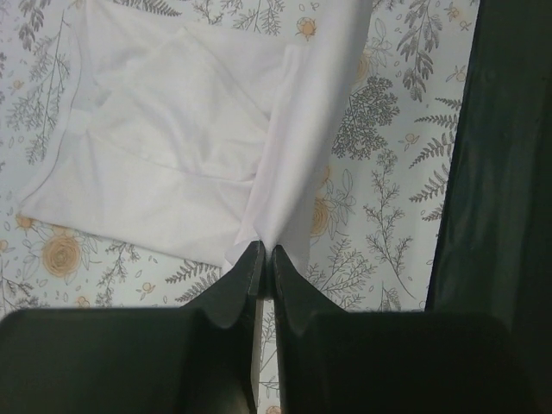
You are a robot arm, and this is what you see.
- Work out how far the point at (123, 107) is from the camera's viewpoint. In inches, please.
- 13.2 in.
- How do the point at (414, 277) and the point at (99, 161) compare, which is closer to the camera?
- The point at (414, 277).
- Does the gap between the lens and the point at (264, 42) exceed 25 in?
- No.
